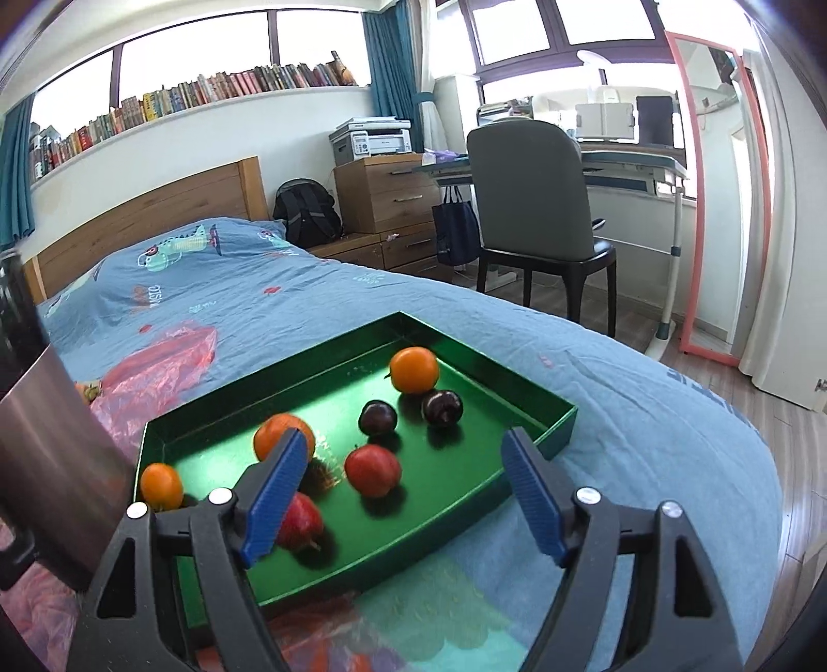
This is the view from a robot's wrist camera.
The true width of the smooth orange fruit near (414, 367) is 0.038 m.
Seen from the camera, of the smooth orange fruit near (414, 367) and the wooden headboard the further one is the wooden headboard.
